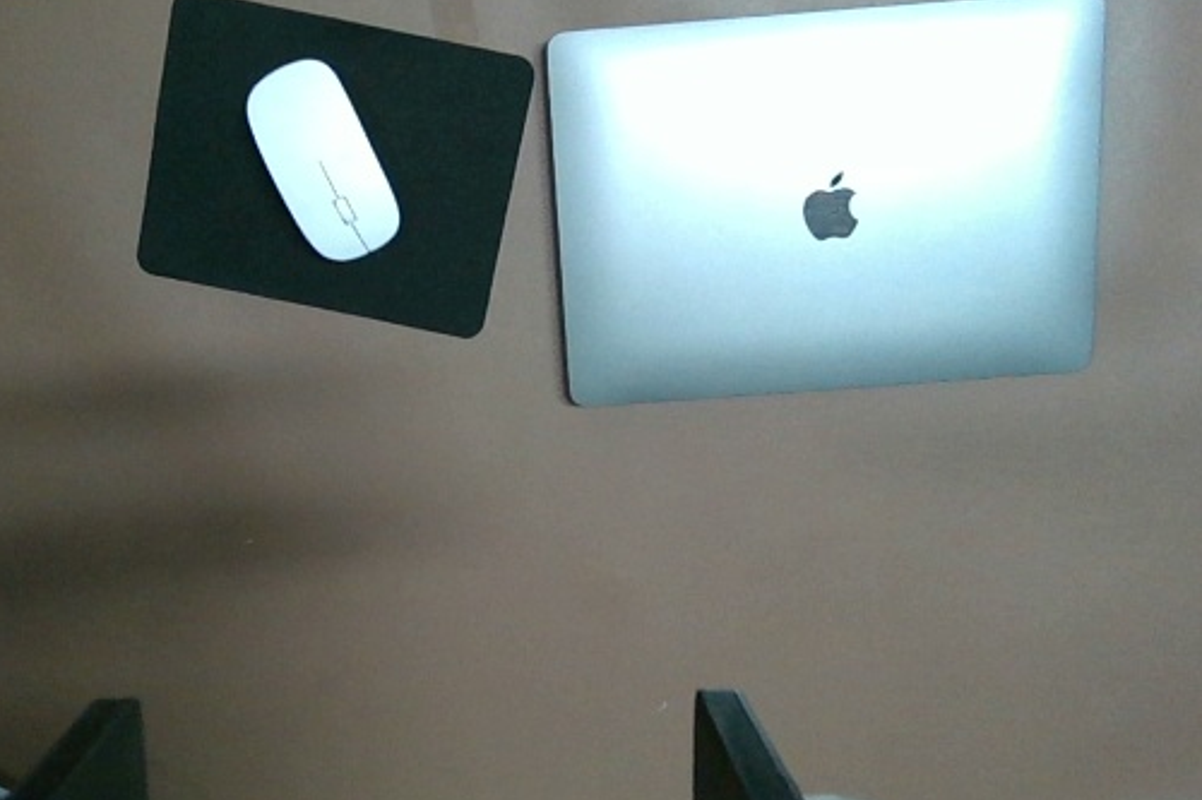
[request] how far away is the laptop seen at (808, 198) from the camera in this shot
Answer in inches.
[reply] ~20.4 inches
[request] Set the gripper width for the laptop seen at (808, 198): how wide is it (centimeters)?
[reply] ~20.7 centimeters
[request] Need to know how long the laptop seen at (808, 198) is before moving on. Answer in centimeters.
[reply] ~30.1 centimeters
